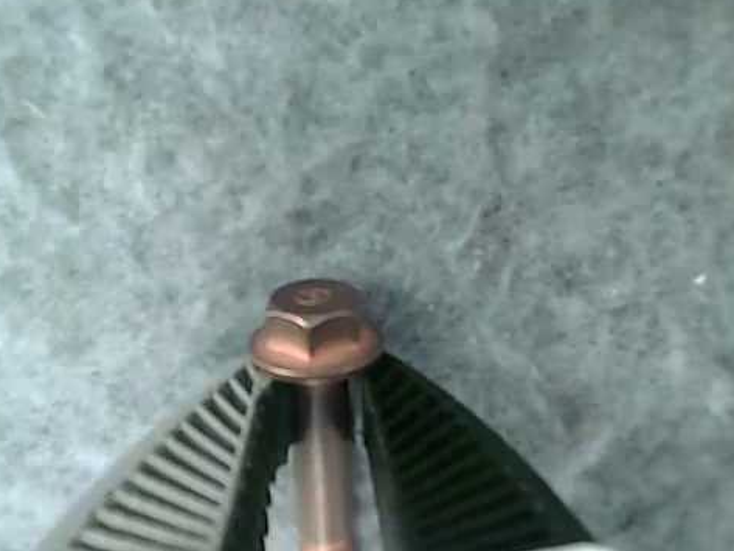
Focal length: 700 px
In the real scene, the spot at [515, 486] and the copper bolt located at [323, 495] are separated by 3.9 centimetres, point to point.
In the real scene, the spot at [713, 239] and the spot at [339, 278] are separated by 6.2 centimetres, point to point.
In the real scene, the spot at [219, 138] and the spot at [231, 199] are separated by 1.0 centimetres, point to point.
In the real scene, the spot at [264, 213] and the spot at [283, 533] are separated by 6.1 centimetres, point to point.
